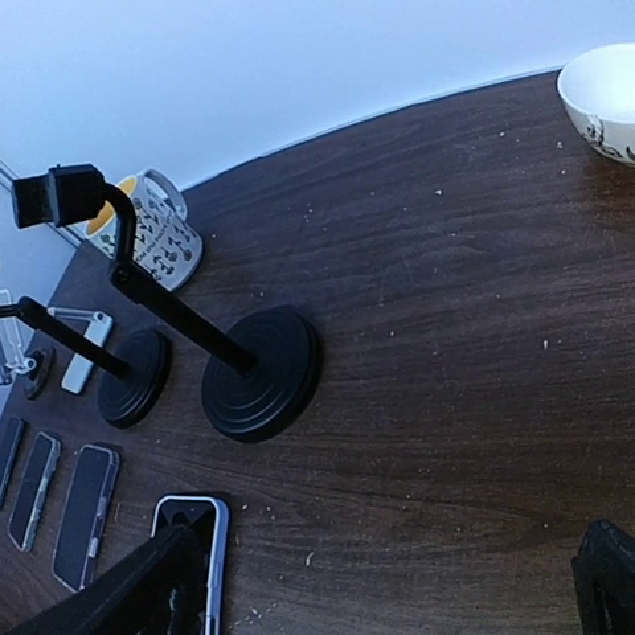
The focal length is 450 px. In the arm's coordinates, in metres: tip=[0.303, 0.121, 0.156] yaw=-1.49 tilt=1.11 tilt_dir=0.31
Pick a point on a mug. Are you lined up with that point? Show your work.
Mug: pixel (167, 248)
Where the gripper would land if lowered straight down: (507, 575)
Offset right in the image ~ -0.293 m
Offset up in the image ~ 0.314 m
Image right, in the arm's axes = (cos(yaw), sin(yaw)) = (cos(-1.49), sin(-1.49)) = (0.081, -0.997)
Image up, in the arm's axes = (-sin(yaw), cos(yaw)) = (0.997, 0.081)
Move = offset right * image right + offset up * image up = -0.293 * (0.081, -0.997) + 0.314 * (0.997, 0.081) = (0.289, 0.318) m
Goal = tip + move = (0.303, 0.121) + (0.289, 0.318) = (0.592, 0.439) m
Length of the move = sqrt(0.289**2 + 0.318**2) = 0.430 m
Lined up (within 0.02 m)? 0.430 >= 0.02, so no
